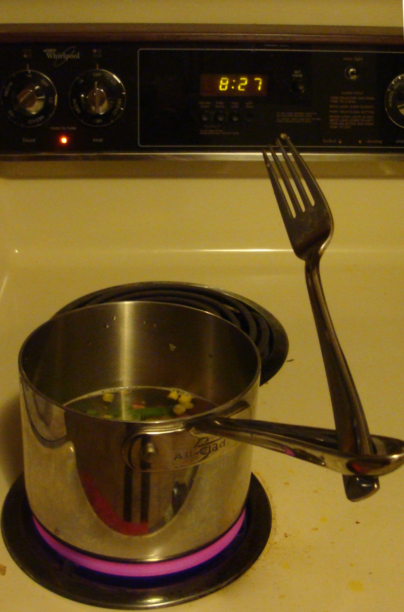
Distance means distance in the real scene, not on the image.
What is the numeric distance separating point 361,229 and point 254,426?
1.69 feet

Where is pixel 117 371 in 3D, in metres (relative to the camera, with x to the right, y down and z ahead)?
(-0.07, 0.06, 0.53)

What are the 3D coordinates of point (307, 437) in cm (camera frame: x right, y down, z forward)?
(5, 6, 28)

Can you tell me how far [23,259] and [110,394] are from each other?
11.1 inches

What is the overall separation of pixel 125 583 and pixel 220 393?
0.18 metres

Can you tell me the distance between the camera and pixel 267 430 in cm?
29

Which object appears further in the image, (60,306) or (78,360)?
(60,306)

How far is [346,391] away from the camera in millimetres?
306

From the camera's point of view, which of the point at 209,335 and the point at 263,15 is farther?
the point at 263,15

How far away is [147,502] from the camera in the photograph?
13.2 inches

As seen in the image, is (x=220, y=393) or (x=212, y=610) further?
(x=220, y=393)

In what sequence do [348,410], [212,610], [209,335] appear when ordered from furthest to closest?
[209,335], [212,610], [348,410]

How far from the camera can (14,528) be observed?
41cm

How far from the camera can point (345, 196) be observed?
2.42 ft

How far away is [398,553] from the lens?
0.39m

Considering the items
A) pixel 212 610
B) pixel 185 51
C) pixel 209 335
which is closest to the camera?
pixel 212 610

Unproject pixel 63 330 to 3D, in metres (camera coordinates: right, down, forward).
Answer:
(-0.11, 0.02, 0.47)

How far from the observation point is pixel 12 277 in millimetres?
712

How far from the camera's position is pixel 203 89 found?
65 cm

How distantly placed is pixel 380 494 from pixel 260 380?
16cm

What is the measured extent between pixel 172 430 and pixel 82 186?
0.47 m

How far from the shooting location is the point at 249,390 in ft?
1.13

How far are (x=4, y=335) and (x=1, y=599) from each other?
312mm
